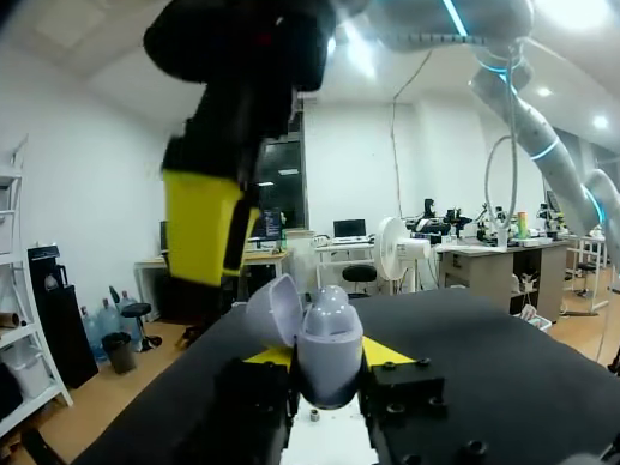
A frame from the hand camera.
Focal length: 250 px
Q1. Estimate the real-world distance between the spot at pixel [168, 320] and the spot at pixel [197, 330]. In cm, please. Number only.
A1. 75.9

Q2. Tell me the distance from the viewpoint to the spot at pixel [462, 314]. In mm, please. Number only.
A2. 458

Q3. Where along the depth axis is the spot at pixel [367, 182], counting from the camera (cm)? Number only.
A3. 280.7

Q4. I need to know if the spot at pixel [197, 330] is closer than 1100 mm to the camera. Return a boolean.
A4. False

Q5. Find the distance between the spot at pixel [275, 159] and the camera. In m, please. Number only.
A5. 3.057

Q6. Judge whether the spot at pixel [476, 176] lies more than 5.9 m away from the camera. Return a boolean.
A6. False

